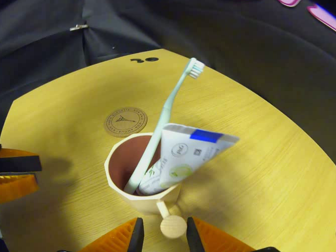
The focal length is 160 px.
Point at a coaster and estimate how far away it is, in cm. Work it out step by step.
Location: (125, 122)
Edge pixels: (105, 128), (146, 114)
Apparent size = √((146 − 105)² + (128 − 114)²) = 43 px
Real size ≈ 9.0 cm
Distance = focal length × real size / apparent size = 160 × 9.0 / 43 = 33.5 cm
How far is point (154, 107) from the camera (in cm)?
34.1
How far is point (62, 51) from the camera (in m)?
0.690
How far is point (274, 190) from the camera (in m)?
0.202
